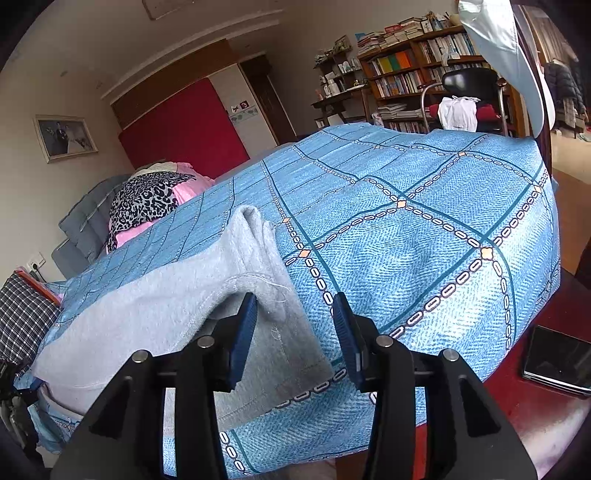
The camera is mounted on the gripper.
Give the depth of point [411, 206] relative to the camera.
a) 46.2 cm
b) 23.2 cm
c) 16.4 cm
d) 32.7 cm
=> b)
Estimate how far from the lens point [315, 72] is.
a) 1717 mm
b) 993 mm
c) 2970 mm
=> c)
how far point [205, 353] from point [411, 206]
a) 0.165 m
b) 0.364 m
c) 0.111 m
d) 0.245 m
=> d)
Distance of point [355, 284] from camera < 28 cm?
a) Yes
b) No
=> a)
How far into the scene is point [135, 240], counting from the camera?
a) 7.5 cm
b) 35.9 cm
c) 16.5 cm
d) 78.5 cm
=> d)
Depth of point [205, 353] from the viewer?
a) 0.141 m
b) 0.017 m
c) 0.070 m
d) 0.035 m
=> c)
